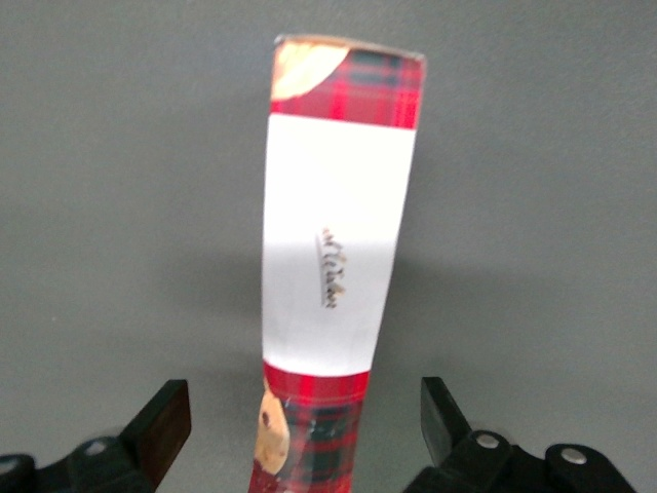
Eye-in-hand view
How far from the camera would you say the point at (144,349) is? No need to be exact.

I'd estimate 22 cm.

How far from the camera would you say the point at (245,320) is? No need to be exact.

I'd estimate 21 cm.

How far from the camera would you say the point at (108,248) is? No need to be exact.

I'd estimate 20 cm.

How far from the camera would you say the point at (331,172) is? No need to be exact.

I'd estimate 11 cm.

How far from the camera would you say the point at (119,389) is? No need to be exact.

I'd estimate 23 cm.

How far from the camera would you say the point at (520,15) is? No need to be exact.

I'd estimate 17 cm.

